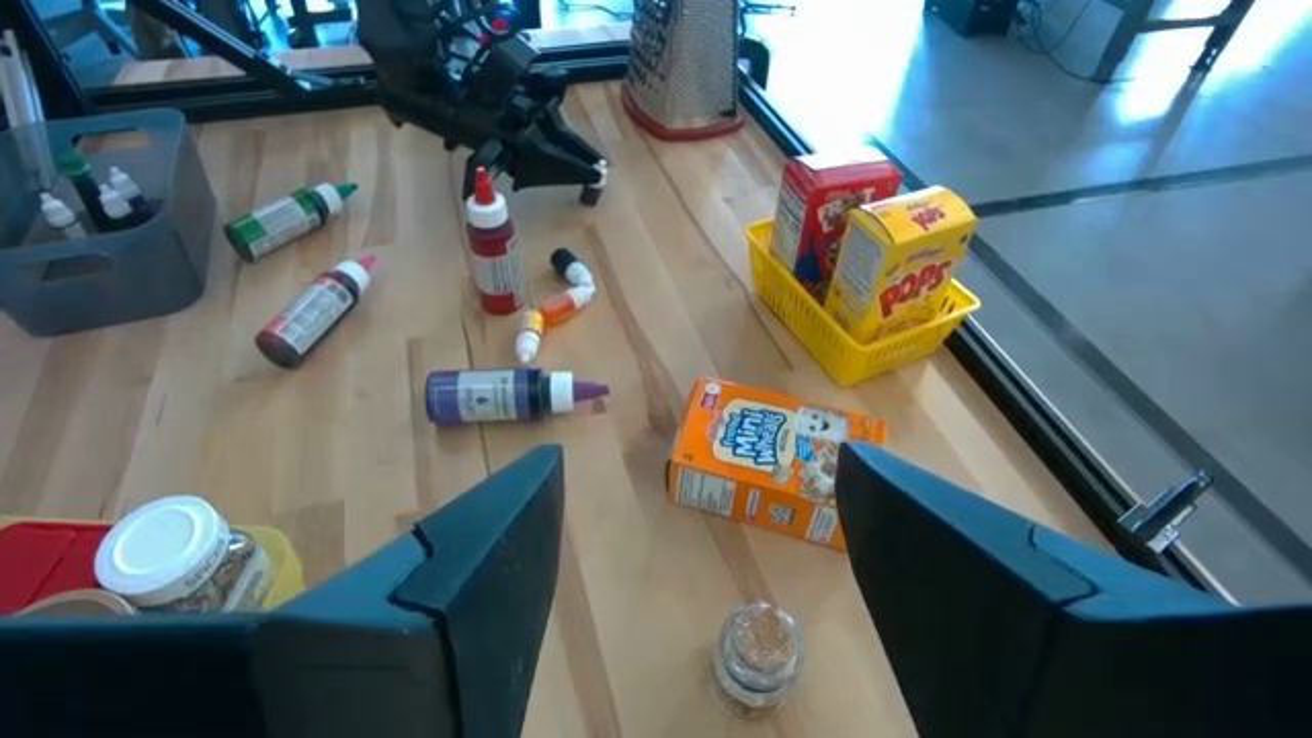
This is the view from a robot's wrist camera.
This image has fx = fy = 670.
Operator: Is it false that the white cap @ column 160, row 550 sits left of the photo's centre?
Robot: no
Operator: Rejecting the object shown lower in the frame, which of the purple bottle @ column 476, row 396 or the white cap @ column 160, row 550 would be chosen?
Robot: the purple bottle
